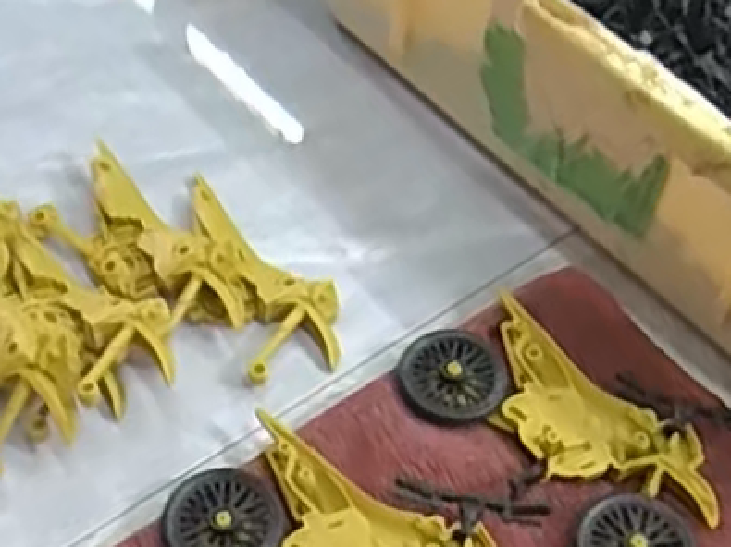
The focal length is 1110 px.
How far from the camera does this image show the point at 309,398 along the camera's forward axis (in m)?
0.40

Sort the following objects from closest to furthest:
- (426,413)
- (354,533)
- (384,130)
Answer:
(354,533)
(426,413)
(384,130)

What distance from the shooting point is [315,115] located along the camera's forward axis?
1.618 feet

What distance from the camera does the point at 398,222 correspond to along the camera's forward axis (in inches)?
18.14

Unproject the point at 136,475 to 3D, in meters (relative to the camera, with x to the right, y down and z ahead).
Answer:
(-0.078, 0.069, 0.372)

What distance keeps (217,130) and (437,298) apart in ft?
0.41

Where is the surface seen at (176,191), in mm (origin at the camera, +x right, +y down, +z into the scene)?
(-79, -34, 458)

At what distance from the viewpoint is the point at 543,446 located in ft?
1.26

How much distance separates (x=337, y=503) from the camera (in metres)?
0.36

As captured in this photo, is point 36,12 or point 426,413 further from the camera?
point 36,12

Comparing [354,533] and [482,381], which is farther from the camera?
[482,381]

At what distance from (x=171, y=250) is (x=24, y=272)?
5.5 centimetres

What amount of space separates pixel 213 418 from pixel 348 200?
4.75 inches

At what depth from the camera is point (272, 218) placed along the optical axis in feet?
1.51

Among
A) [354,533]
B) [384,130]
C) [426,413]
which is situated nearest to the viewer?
[354,533]

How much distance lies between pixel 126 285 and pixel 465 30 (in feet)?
0.57

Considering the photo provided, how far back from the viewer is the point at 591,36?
39.5 cm

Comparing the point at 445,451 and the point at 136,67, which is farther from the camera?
the point at 136,67

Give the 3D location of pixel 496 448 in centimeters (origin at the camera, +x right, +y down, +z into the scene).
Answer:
(4.5, 6.0, 38.5)

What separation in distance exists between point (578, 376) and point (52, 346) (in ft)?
0.61

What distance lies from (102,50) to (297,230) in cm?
14.3

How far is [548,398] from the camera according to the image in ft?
1.30

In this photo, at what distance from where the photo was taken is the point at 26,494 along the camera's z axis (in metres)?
0.36
